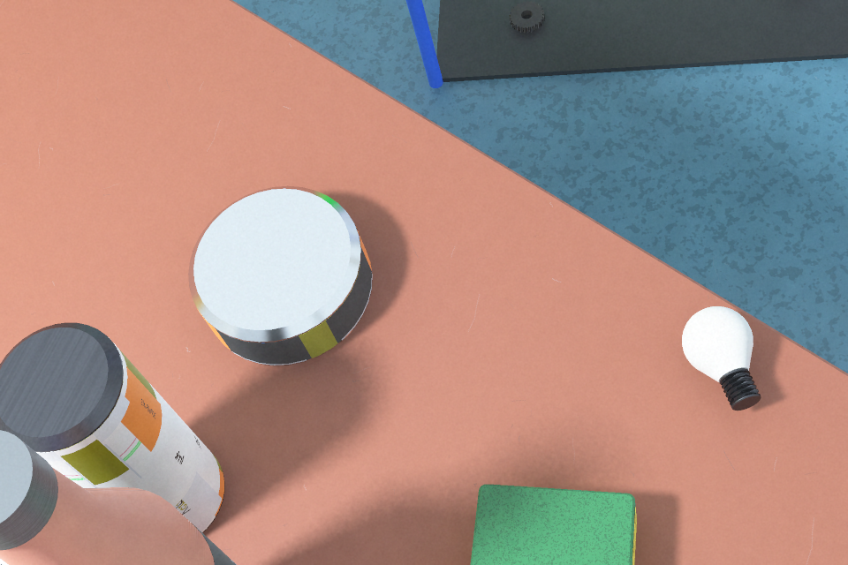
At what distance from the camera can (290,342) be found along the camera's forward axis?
0.59m

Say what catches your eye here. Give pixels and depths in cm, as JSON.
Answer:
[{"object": "can", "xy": [281, 275], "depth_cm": 60.1}]

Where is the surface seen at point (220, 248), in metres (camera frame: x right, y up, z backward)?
(-0.098, 0.016, -0.615)

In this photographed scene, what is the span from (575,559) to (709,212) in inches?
35.11

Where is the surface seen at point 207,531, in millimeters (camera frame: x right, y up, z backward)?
(-99, -114, -585)

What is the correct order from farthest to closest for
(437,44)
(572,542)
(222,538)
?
(437,44), (222,538), (572,542)

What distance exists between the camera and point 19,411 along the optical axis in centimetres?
47.6

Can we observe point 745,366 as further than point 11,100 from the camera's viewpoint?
No

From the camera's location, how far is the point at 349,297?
598mm

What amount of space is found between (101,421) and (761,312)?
94.3cm

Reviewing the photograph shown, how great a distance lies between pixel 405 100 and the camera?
4.913 feet

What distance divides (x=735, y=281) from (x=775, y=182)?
0.417ft

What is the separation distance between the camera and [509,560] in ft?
1.72

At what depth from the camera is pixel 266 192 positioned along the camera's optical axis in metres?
0.63

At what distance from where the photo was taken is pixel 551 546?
0.53 m

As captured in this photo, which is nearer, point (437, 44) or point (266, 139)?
point (266, 139)

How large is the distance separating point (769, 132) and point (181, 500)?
100.3cm

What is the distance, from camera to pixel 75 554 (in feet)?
1.26
